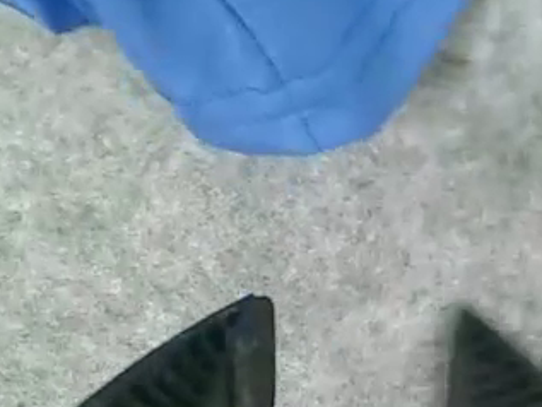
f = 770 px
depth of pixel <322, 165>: 0.207 meters
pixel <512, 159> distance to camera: 0.202 meters
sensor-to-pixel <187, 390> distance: 0.111 meters
